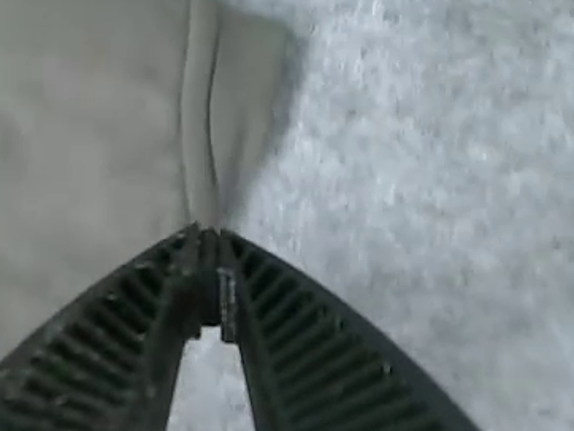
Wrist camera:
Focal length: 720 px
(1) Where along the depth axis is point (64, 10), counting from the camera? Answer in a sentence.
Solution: As far as I can tell, point (64, 10) is 170 mm from the camera.
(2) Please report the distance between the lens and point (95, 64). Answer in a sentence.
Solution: The z-distance from the camera to point (95, 64) is 176 mm.
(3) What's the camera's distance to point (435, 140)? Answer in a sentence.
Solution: Seen from the camera, point (435, 140) lies at a depth of 194 mm.
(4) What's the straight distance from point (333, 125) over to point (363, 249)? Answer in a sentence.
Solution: distance from point (333, 125) to point (363, 249) is roughly 38 mm
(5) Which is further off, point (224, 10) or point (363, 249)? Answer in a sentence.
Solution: From the camera's viewpoint, the farther of point (224, 10) and point (363, 249) is point (363, 249).
